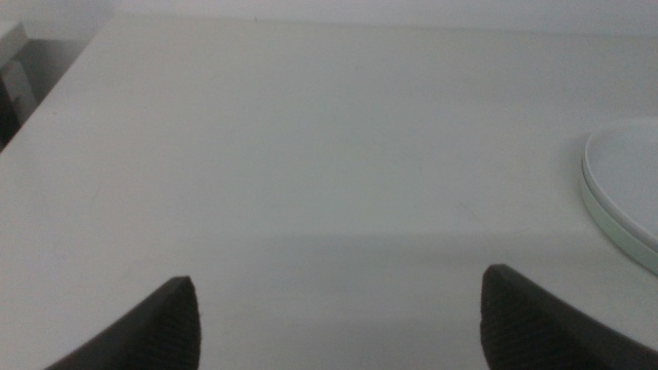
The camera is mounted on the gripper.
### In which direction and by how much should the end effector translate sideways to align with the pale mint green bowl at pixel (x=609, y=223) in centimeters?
18.0 to the right

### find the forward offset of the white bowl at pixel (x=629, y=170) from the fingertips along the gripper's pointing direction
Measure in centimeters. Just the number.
25.1

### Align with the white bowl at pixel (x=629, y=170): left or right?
right

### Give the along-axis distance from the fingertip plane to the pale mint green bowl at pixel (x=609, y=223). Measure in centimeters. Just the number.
17.4

